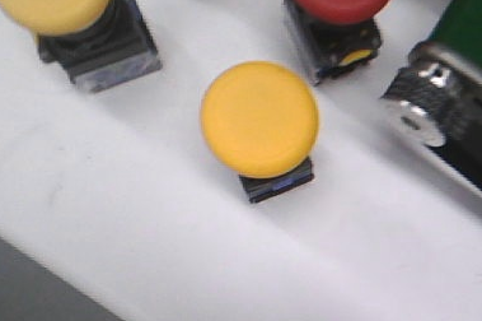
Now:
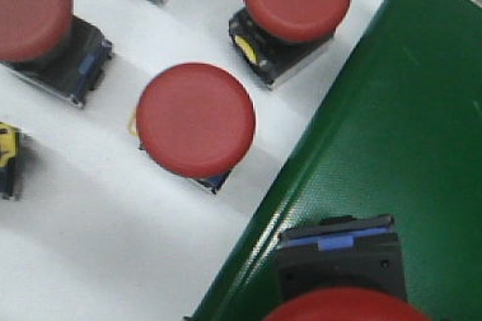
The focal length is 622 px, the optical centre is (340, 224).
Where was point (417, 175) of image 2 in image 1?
out of view
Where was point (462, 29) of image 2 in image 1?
out of view
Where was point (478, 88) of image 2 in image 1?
out of view
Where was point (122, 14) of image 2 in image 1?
out of view
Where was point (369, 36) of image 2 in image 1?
out of view
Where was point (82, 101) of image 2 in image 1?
out of view
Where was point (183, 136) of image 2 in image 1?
out of view
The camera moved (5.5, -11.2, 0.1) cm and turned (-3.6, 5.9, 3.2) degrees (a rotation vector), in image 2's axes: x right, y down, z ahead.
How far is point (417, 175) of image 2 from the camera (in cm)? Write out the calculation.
In image 1: out of view, so can't triangulate
Estimated depth ≈ 22.2 cm
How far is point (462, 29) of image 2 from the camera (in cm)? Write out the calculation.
In image 1: out of view, so can't triangulate
Estimated depth ≈ 22.6 cm
